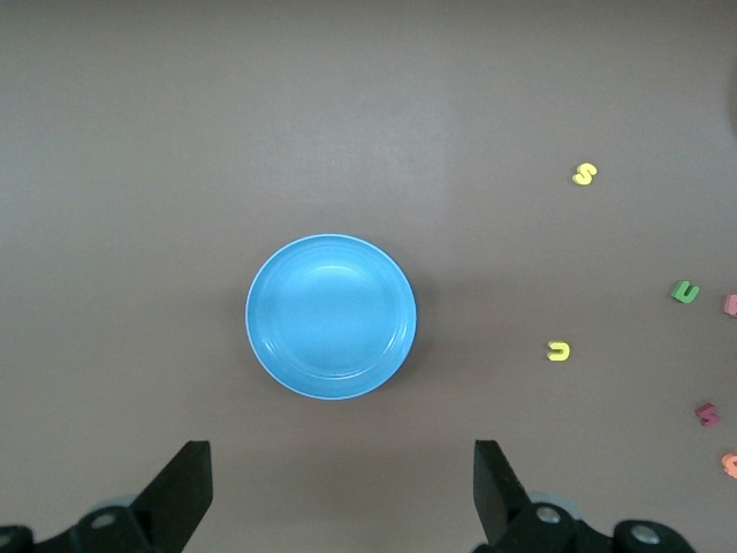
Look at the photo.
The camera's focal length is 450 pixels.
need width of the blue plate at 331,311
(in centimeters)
Roughly 19.7 cm.

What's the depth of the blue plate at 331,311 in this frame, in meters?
It's 0.537 m away.

